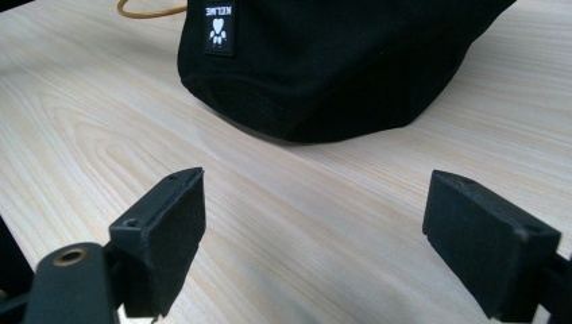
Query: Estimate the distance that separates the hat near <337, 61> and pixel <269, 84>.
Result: Around 3.9 centimeters.
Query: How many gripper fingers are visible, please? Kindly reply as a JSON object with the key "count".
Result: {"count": 2}
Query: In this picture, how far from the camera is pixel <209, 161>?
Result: Around 18.5 centimeters.
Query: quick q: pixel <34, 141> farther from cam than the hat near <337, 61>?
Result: Yes.
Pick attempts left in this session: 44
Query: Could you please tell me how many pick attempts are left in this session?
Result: 44 pick attempts
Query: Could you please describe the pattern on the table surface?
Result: The table has a pale wood-grain pattern with fine, wavy lines.
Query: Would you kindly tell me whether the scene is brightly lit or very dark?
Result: Brightly lit
